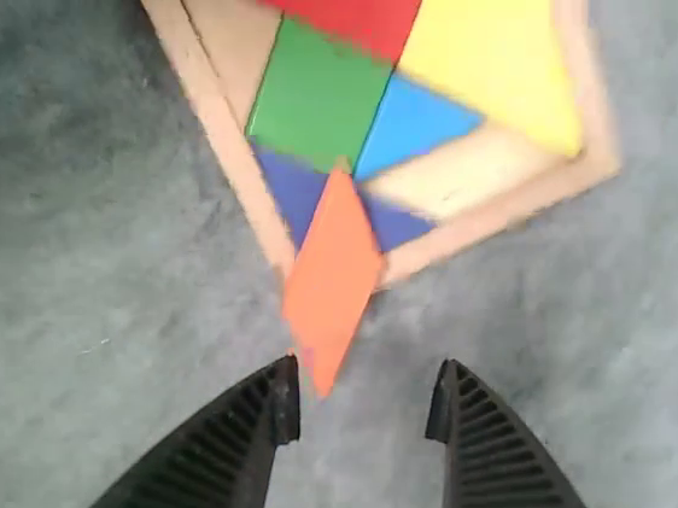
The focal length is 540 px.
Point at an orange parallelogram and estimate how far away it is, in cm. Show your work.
Pixel: (333, 272)
Edges: (293, 266), (369, 298)
Apparent size = √((369 − 293)² + (298 − 266)²) = 82 px
True size ≈ 2.7 cm
Depth = focal length × true size / apparent size = 540 × 2.7 / 82 = 17.8 cm
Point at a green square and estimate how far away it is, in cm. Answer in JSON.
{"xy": [315, 109], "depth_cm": 16.9}
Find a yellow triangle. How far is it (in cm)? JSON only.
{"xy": [490, 59], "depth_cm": 17.2}
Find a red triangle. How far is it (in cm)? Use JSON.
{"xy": [350, 18], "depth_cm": 16.5}
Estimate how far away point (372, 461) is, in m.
0.209
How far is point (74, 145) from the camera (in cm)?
17.0
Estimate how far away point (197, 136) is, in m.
0.175
